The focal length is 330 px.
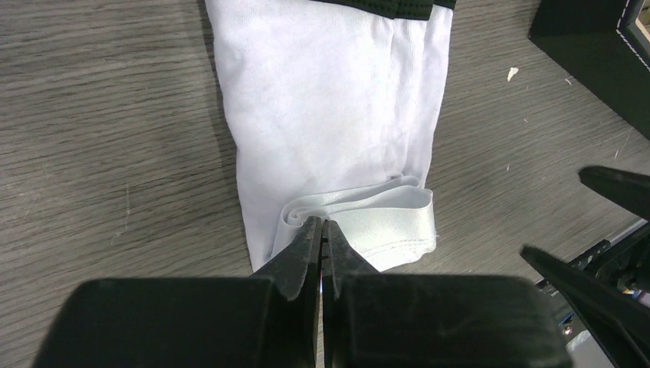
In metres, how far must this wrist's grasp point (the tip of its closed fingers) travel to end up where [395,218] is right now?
0.038

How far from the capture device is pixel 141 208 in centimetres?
12.3

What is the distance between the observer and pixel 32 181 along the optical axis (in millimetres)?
105

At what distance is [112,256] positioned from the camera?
0.123 metres

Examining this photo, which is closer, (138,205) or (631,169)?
(138,205)

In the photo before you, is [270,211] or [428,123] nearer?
[270,211]

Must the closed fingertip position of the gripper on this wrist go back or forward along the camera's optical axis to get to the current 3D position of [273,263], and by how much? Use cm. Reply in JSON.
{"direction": "back", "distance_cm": 5.6}

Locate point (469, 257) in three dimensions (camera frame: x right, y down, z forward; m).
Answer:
(0.103, 0.051, 0.235)

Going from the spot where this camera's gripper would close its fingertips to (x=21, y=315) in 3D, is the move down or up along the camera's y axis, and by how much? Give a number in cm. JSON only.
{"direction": "down", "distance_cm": 2.7}

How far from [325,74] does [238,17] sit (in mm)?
38

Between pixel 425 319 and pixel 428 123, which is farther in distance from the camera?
pixel 428 123

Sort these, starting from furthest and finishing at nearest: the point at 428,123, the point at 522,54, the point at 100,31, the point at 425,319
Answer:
the point at 522,54
the point at 428,123
the point at 100,31
the point at 425,319

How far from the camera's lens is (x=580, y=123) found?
0.256 meters

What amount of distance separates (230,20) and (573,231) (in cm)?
33.9

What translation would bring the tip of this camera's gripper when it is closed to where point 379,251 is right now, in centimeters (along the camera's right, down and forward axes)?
(2.9, 1.4, 1.4)

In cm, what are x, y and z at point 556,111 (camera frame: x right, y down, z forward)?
(16.6, -5.3, 23.5)

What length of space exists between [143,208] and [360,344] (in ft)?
0.383

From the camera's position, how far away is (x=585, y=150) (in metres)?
0.272

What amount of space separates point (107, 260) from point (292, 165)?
0.256ft

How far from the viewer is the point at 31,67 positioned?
98 millimetres

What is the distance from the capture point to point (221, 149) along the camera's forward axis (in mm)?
131

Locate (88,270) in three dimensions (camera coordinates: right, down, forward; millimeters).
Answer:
(-87, 31, 120)

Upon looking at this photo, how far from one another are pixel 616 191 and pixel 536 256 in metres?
0.046

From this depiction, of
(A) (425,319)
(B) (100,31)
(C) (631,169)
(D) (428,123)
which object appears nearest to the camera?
(A) (425,319)

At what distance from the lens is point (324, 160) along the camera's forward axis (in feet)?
0.466

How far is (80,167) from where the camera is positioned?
0.110 meters
